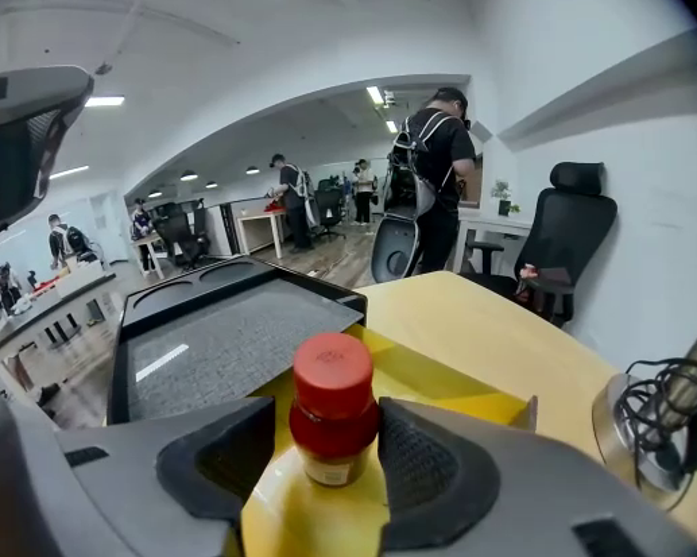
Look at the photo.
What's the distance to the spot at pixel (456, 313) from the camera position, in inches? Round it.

around 12 inches

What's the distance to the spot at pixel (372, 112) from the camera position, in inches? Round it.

around 167 inches

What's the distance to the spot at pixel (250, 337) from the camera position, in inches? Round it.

around 6 inches

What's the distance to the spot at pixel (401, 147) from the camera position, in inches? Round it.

around 39 inches

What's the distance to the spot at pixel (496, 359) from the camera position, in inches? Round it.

around 9 inches

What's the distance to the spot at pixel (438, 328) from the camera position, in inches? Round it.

around 11 inches

